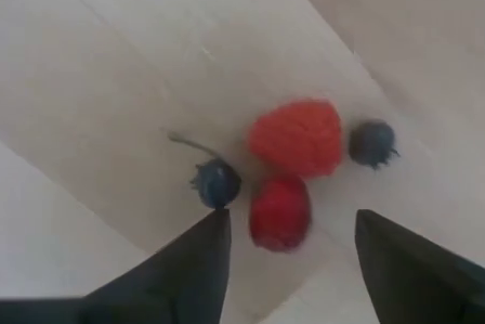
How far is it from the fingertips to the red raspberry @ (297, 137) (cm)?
3.0 cm away.
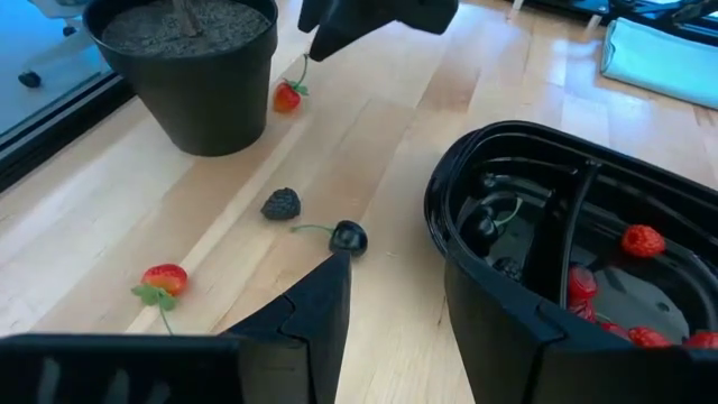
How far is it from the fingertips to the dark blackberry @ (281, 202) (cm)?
15.9 cm away.
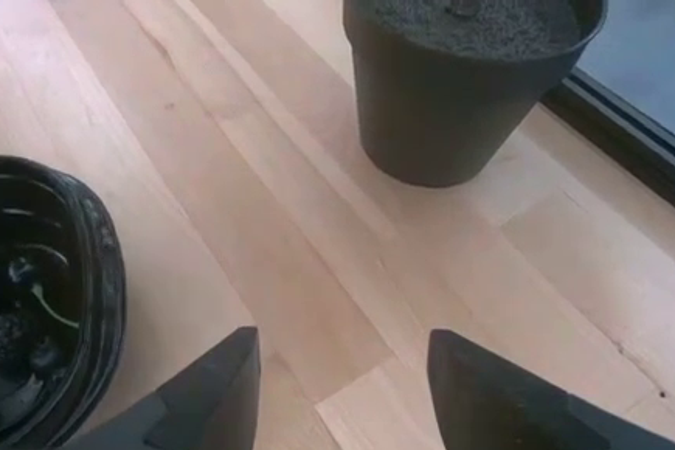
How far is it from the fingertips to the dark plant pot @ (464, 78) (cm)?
15.9 cm away.
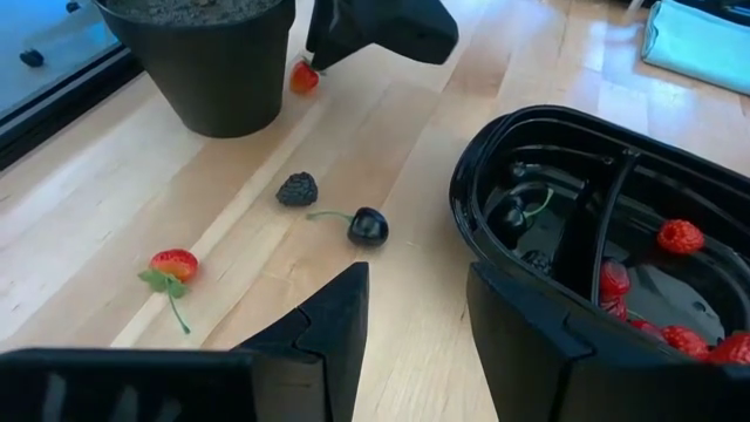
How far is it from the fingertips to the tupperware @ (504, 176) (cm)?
19.4 cm away.
